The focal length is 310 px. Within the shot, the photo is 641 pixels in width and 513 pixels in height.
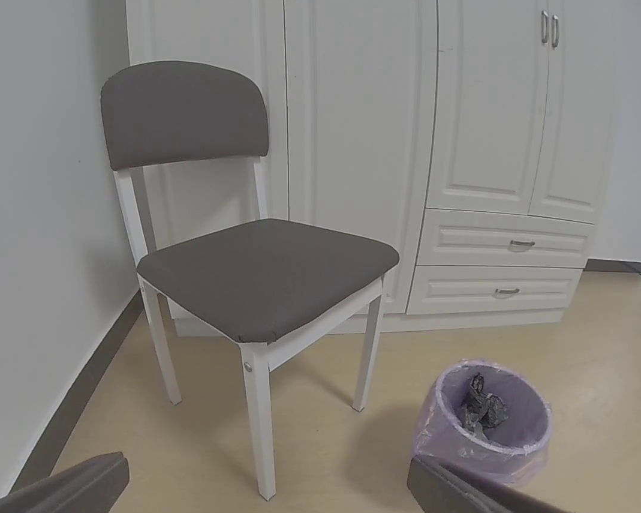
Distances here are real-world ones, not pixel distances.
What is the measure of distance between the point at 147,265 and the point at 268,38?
621 mm

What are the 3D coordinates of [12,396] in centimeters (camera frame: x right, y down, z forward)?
(-62.6, 27.0, 39.9)

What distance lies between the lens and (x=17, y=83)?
0.457m

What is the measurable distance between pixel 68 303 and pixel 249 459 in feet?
2.050

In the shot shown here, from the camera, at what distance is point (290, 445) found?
0.634m

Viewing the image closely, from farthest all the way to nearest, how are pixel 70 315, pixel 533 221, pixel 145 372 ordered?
1. pixel 533 221
2. pixel 145 372
3. pixel 70 315

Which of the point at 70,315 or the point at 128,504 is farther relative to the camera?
the point at 70,315

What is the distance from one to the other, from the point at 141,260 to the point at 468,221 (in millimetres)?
915

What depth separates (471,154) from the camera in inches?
34.86

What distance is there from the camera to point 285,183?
844 mm

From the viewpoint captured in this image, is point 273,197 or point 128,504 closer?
point 128,504

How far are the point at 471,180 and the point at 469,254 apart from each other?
0.238 metres

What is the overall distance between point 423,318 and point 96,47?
4.830ft

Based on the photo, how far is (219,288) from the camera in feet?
1.381

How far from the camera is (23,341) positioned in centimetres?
46.4

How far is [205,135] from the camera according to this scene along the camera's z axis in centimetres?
60.6

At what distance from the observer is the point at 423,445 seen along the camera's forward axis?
44.9 centimetres

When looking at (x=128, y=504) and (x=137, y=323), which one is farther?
(x=137, y=323)

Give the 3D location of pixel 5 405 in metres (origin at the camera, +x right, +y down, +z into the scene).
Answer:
(-0.621, 0.278, 0.373)

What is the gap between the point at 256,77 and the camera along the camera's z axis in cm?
72.8

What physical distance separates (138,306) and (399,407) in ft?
3.355

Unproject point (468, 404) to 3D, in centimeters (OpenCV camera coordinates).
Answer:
(31.3, 28.9, 57.2)

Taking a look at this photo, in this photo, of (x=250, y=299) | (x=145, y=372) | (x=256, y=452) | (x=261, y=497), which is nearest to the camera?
(x=250, y=299)
